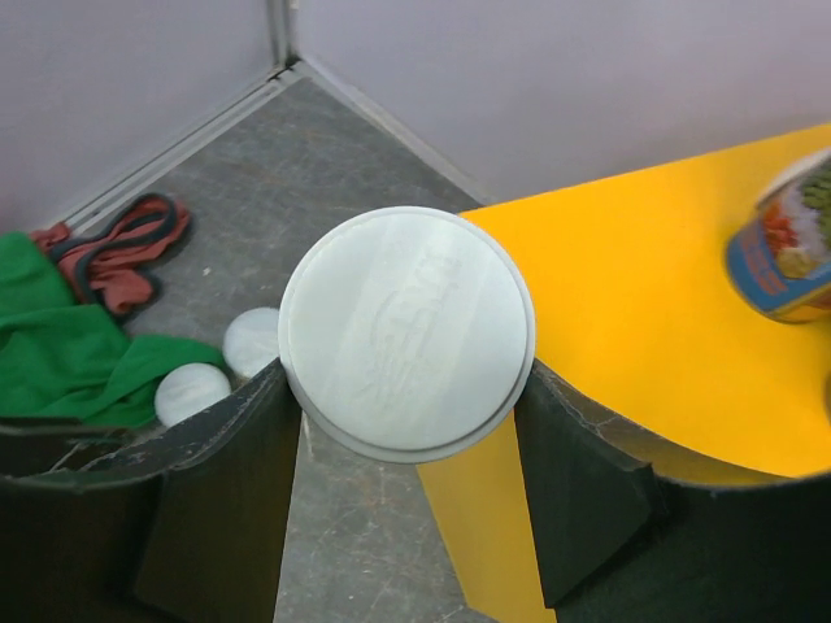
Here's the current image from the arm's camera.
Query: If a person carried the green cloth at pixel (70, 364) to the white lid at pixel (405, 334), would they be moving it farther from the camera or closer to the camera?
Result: closer
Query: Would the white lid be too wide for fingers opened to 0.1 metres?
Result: No.
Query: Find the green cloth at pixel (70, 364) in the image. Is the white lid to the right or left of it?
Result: right
